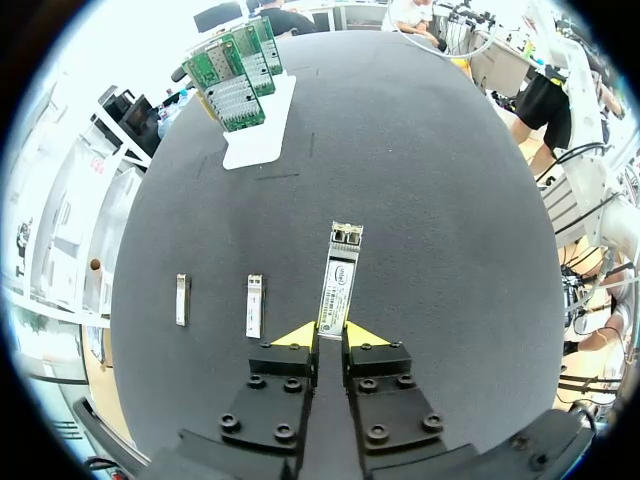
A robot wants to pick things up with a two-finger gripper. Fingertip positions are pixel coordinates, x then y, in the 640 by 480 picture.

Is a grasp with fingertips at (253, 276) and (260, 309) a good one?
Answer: No

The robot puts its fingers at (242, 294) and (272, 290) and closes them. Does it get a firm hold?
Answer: Yes

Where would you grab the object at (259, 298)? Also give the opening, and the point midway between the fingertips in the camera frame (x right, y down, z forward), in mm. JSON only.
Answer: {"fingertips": [[235, 296], [280, 302]], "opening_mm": 47, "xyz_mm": [-67, 50, 179]}

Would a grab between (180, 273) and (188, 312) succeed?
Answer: No

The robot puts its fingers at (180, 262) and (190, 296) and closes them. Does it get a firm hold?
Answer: No

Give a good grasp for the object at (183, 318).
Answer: [[171, 291], [197, 293]]

